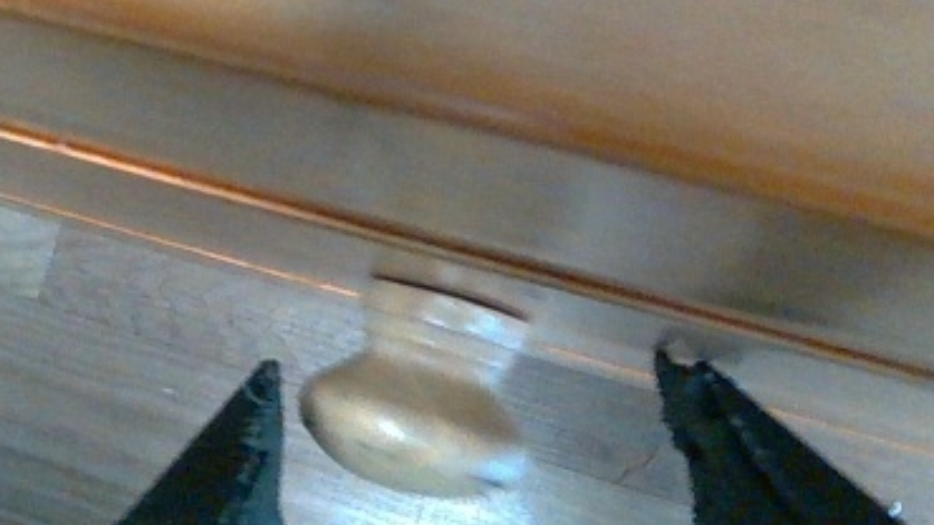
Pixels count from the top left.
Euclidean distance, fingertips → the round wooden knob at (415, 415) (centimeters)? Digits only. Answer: 0.6
